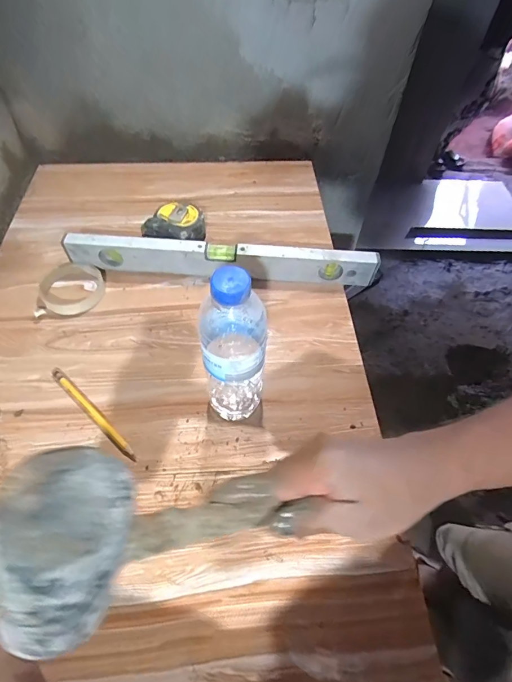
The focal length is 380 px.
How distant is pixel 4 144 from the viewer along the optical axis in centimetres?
68.9

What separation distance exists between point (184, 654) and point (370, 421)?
29.6cm

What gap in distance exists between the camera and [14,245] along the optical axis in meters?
0.626

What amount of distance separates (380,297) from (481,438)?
5.600 feet

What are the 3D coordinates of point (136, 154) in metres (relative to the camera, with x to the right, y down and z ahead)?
(-0.244, -0.383, 0.769)

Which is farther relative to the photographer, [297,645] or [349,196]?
[349,196]

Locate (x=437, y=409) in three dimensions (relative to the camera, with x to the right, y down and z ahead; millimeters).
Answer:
(629, 237, 1299)

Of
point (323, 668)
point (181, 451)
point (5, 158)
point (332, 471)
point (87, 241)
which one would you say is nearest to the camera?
point (332, 471)

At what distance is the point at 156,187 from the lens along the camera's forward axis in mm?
744

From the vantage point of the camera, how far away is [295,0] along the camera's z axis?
58.7 centimetres

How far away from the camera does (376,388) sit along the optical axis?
137.4cm

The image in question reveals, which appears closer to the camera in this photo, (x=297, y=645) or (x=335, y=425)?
(x=297, y=645)

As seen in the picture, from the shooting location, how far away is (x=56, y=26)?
58.9cm

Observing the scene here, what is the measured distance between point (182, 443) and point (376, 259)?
1.214ft

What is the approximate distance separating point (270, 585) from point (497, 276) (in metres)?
2.209

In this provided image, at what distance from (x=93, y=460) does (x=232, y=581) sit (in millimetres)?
240

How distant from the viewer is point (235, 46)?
634 mm

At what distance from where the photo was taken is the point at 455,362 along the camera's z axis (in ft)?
4.686

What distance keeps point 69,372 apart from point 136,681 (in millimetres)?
331

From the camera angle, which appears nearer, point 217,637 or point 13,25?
point 217,637

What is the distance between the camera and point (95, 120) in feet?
2.328

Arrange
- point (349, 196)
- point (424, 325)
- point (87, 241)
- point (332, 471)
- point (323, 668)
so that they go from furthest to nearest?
point (424, 325)
point (349, 196)
point (87, 241)
point (323, 668)
point (332, 471)

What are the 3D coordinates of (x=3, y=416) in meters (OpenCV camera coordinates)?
(-0.303, 0.091, 0.451)
